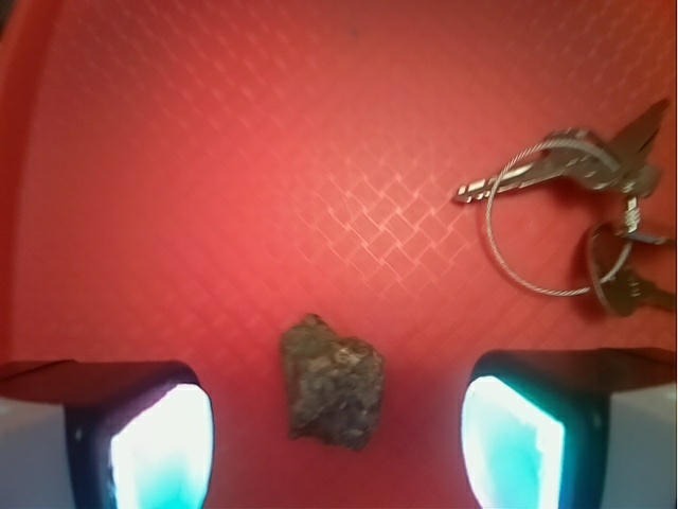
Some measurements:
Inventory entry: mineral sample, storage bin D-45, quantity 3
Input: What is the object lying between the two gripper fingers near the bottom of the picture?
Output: It looks like a small, rough, brownish-grey rock.
Input: Give the depth of the rock near (332, 381) relative to the camera. I need it in cm. A rough figure will do.
Output: Approx. 11 cm
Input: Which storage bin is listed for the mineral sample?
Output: Bin D-45
Input: How long would a straight line from pixel (257, 110) to pixel (621, 52) be, in cm? A rough figure will do.
Output: Approx. 15 cm
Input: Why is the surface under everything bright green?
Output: The surface is actually red, not green.
Input: For the log: distance between pixel (166, 231) and the rock near (332, 381), in cm? A rough figure will do.
Output: Approx. 8 cm
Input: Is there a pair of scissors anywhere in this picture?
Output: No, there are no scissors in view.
